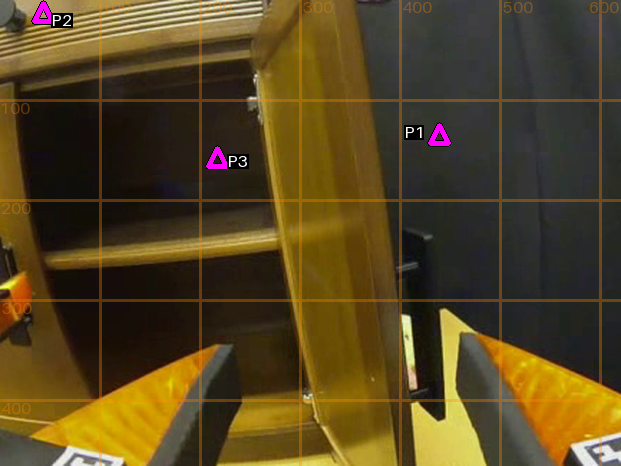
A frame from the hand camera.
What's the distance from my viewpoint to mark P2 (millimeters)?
About 228 mm

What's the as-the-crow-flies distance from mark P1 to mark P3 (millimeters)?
About 312 mm

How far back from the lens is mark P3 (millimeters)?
About 470 mm

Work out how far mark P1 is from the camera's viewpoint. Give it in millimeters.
About 598 mm

